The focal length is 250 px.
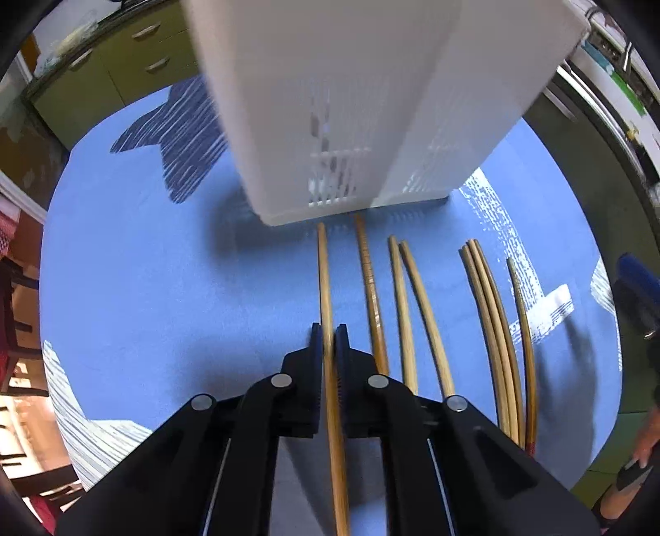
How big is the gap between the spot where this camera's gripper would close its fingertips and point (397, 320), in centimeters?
4.0

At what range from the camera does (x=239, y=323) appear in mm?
129

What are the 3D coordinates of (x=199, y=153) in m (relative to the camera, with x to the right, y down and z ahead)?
(-0.098, -0.089, 0.162)

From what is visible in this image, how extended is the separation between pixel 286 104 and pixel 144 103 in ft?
0.897

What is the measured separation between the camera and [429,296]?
0.142 meters

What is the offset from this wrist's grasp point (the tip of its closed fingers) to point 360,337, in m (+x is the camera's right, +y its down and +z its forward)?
(0.018, 0.001, 0.002)

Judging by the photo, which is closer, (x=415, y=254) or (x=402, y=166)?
(x=402, y=166)

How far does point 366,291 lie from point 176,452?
0.118 metres

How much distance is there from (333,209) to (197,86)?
8.75 inches

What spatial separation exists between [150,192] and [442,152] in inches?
7.65

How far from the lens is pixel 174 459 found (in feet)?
0.138

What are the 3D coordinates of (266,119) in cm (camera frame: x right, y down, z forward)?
(-2.0, -4.8, 6.9)

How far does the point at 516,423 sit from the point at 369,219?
176 millimetres

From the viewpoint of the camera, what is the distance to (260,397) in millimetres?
71

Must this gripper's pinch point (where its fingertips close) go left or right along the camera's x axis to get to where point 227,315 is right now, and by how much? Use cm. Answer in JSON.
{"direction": "left", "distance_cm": 5.5}

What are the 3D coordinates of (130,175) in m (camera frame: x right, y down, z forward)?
(-0.166, -0.079, 0.155)

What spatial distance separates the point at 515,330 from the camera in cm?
13.9

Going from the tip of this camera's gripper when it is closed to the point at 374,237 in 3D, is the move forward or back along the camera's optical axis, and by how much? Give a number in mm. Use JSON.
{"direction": "forward", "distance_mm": 20}

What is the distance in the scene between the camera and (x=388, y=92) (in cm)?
6.6

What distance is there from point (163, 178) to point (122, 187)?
4.6 centimetres

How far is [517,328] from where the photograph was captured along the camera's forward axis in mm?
140

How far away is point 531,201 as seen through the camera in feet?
0.580

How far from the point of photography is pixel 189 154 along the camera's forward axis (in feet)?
0.530

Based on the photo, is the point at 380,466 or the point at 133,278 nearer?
the point at 380,466

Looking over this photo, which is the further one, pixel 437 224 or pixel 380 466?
pixel 437 224
